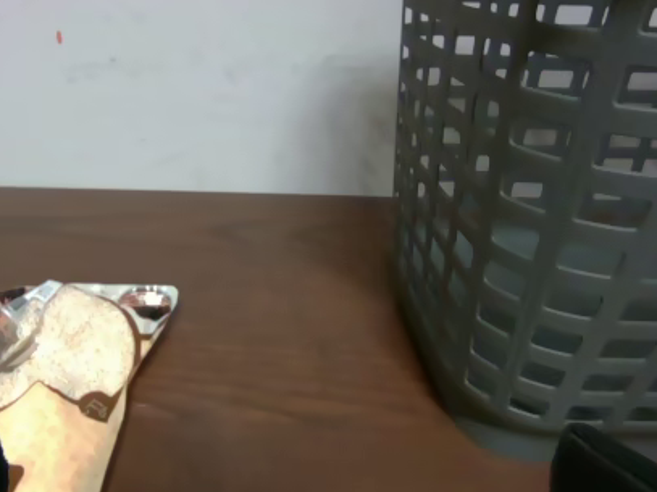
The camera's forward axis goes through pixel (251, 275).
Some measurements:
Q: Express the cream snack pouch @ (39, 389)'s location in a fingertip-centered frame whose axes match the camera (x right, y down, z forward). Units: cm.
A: (-12.6, 3.4, 21.5)
